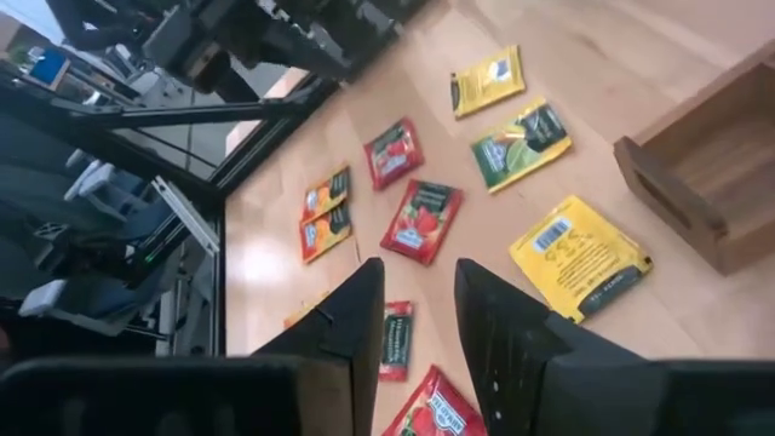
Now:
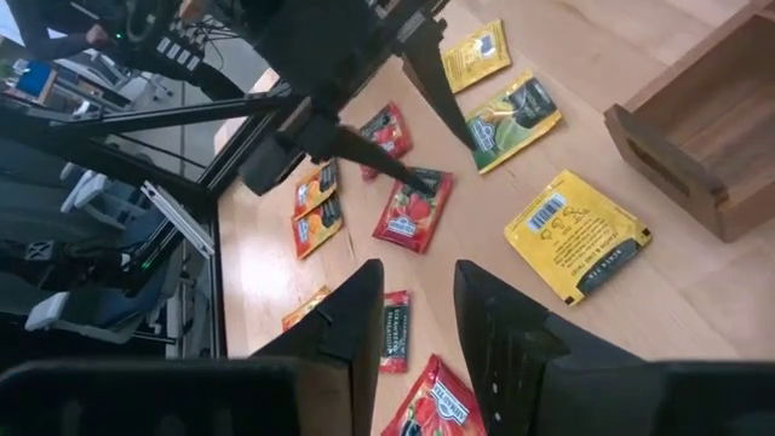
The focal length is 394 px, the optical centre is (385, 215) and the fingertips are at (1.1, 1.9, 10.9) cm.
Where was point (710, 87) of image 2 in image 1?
[715, 127]
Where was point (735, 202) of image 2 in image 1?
[734, 238]
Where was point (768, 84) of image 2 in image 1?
[768, 129]
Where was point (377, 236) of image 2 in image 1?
[384, 246]
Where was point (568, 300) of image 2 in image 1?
[569, 319]
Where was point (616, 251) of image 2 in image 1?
[618, 276]
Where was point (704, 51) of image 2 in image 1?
[712, 92]
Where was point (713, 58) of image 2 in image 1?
[720, 100]
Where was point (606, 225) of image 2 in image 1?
[609, 251]
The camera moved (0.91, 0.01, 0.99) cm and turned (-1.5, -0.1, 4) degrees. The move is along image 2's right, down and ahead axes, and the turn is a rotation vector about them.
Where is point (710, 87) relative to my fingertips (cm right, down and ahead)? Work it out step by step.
Same point in image 1: (715, 127)
Lens distortion: small
Corrected for the turn = (715, 127) rotated by (1.5, 0.1, -4) degrees = (711, 93)
Shift in y = 93 − 87 = 6 px, too small to triangulate
Depth by eye ≈ 22.1 cm
Right of the camera ≈ 18.5 cm
Down from the camera ≈ -7.3 cm
Offset = (right, down, depth) − fingertips = (18.5, -7.3, 22.1) − (1.1, 1.9, 10.9) = (17.4, -9.2, 11.2) cm
Between the fingers? no
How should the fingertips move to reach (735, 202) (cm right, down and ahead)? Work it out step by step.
Same point in image 1: (734, 238)
Lens distortion: small
Corrected for the turn = (734, 238) rotated by (1.5, 0.1, -4) degrees = (735, 203)
Shift in y = 203 − 202 = 1 px, too small to triangulate
Depth by eye ≈ 17.2 cm
Right of the camera ≈ 15.5 cm
Down from the camera ≈ -0.6 cm
Offset = (right, down, depth) − fingertips = (15.5, -0.6, 17.2) − (1.1, 1.9, 10.9) = (14.4, -2.5, 6.3) cm
Between the fingers? no
